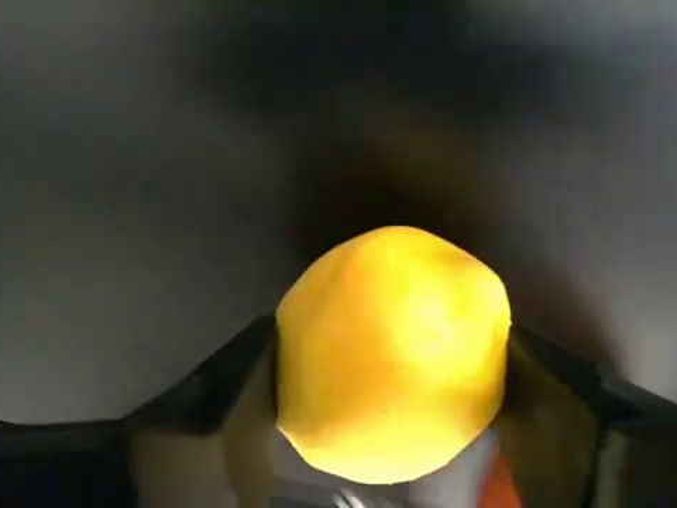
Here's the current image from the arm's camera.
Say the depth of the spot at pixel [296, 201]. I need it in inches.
4.7 inches

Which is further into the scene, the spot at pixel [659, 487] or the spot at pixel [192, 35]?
the spot at pixel [192, 35]

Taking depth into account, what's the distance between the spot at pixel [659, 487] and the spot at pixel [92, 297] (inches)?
6.1 inches

